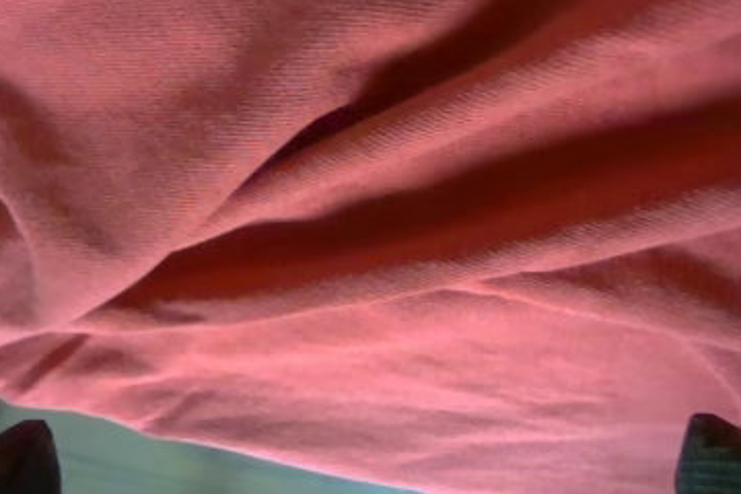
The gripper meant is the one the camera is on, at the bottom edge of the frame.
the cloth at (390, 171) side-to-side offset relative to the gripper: right 0.2 inches
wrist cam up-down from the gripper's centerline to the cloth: up 1.0 inches
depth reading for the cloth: 5.3 inches
